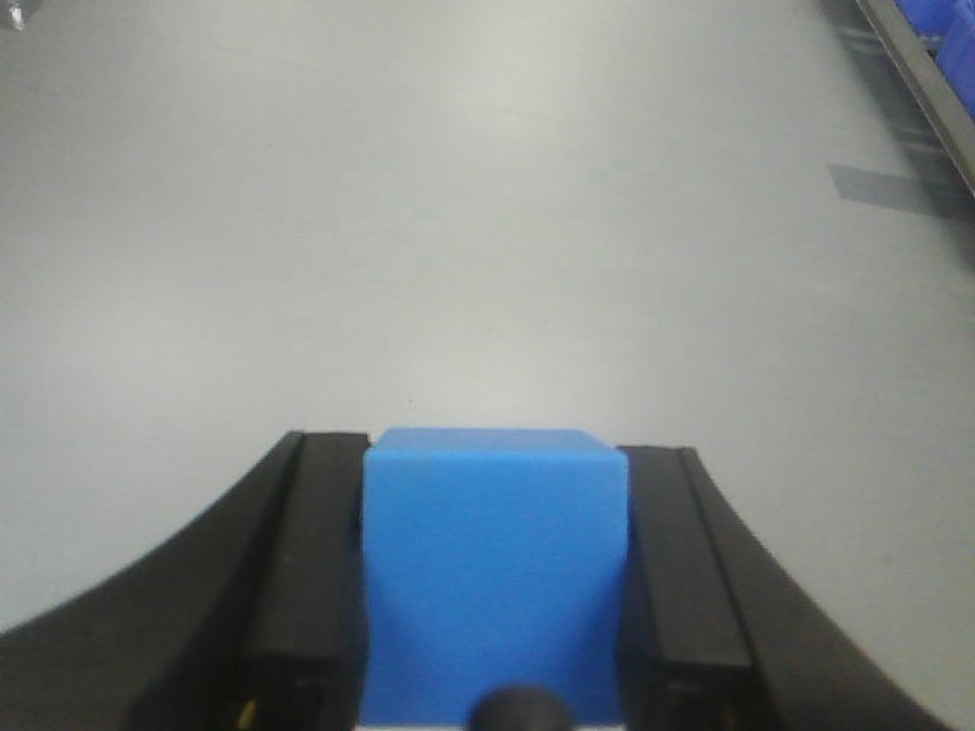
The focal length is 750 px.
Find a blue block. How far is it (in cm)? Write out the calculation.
Position in the image: (495, 529)
Endpoints: (493, 687), (495, 429)
Apparent size = sqrt((495 - 493)^2 + (687 - 429)^2) = 258 px
Real size: about 3.2 cm
Depth = focal length * real size / apparent size = 750 * 3.2 / 258 = 9.3 cm
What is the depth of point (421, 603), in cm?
9.4
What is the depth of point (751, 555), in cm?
8.8
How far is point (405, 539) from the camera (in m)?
0.09
